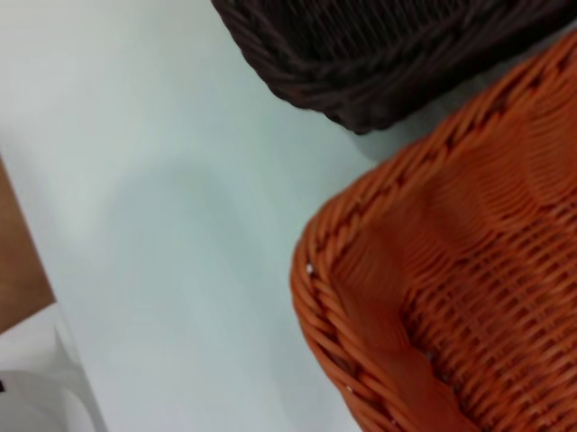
Locate the orange basket and estimate the distance from the camera (metres).
<451, 297>, 0.250 m
What distance is the point at <205, 109> from the camera at? Measure in metres.
That's 0.307 m.
distance from camera to the point at <188, 41>? Measure in metres.
About 0.320 m from the camera.
